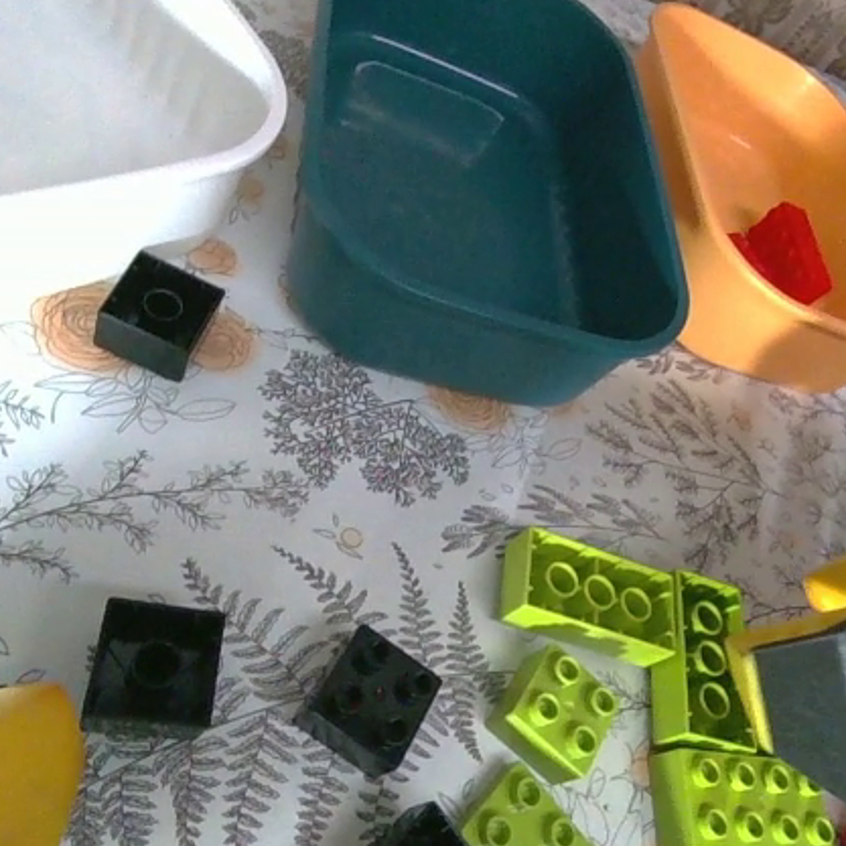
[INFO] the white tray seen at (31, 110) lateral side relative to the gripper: left
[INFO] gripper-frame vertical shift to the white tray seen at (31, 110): up 5.0 centimeters
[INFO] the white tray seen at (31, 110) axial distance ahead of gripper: 25.8 centimeters
